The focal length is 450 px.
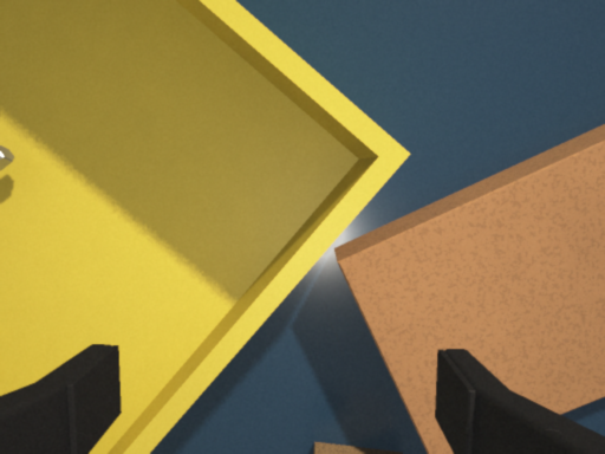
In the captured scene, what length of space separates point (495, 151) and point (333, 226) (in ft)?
0.357

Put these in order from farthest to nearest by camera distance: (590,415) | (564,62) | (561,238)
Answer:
(590,415) > (564,62) > (561,238)

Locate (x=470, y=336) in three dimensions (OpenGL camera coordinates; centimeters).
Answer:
(7.2, -4.7, -19.1)

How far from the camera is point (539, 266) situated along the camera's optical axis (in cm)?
18.6

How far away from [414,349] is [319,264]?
2.37 inches

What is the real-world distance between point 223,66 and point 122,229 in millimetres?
93

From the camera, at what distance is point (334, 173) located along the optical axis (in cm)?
21.3

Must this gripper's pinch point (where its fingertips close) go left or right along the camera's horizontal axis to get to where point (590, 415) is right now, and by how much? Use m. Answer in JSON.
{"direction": "right", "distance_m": 0.156}

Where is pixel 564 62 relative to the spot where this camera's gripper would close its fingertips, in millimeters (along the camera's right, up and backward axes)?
(129, 127, -60)

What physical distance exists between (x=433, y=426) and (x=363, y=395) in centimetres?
4.3

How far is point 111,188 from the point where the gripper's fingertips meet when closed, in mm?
130

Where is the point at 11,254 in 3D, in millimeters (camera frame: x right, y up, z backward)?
(-145, -14, -223)

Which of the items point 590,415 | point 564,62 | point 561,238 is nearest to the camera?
point 561,238

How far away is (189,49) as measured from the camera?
20.7cm

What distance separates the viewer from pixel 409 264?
0.615 ft

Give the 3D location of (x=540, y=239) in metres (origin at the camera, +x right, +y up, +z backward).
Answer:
(0.099, -0.005, -0.185)

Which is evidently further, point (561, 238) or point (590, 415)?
point (590, 415)

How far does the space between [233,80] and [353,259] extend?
100mm

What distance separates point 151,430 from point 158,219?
0.319 feet

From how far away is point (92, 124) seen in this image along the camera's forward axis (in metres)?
0.213

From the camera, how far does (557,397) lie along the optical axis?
194 millimetres

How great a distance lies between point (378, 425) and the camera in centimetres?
23.3

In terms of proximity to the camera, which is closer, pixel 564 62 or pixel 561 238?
pixel 561 238

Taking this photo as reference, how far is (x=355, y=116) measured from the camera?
0.474 feet

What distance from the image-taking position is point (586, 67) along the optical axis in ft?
0.676
